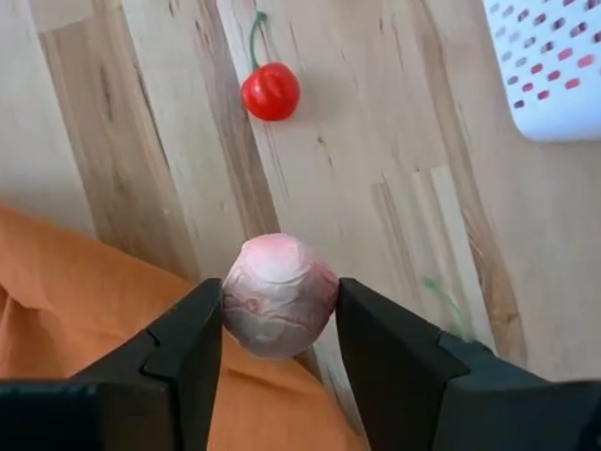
1. The pink ball at 278,295 remains still. In the picture, must the red cherry at 271,92 travel down or up to get to it?
down
2. Is the pink ball at 278,295 too wide to fit in a gripper that opens to 10 millimetres?
yes
3. which direction in depth does the pink ball at 278,295 travel to get to the red cherry at 271,92: farther from the camera or closer to it?
farther
